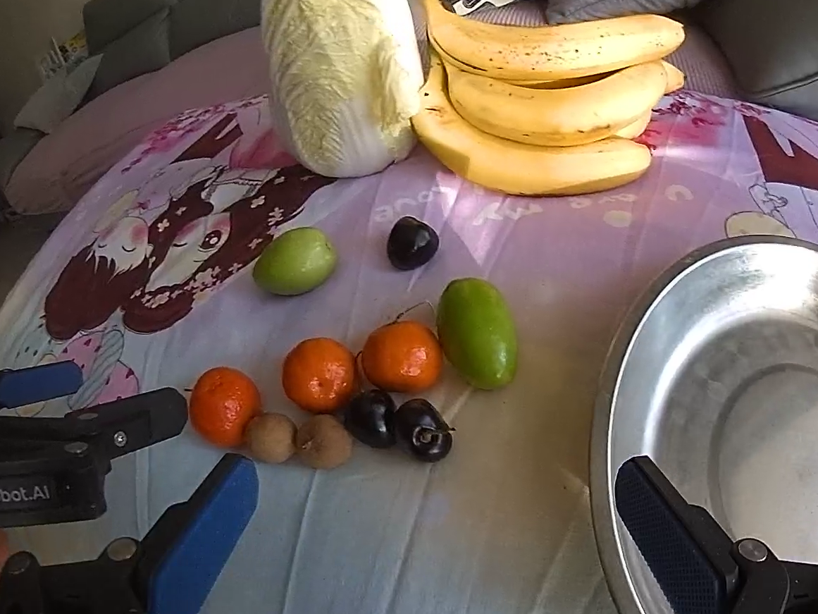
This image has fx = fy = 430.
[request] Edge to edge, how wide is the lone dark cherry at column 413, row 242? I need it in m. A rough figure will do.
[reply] 0.03 m
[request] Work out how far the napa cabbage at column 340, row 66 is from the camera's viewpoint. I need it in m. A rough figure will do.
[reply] 0.22 m
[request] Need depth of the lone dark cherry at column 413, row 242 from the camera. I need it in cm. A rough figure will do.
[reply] 24 cm
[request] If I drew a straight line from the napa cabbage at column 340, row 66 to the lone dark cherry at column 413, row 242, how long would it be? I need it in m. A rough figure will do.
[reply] 0.12 m
